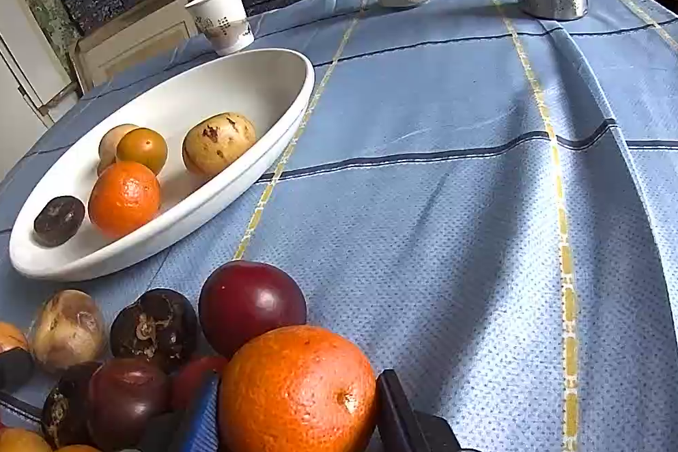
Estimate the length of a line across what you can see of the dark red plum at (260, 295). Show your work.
Physical size ≈ 3.8 cm
Edge pixels: (200, 323), (294, 280)
Size in the image = √((294 - 200)² + (323 - 280)²) = 103 px
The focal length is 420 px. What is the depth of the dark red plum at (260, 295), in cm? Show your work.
Distance from the camera = focal length × physical size / size in the image = 420 × 3.8 / 103 = 15.5 cm
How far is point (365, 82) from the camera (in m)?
0.28
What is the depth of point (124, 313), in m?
0.18
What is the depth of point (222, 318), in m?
0.14
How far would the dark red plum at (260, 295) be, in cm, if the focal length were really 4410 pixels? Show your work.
Distance from the camera = focal length × physical size / size in the image = 4410 × 3.8 / 103 = 162.7 cm
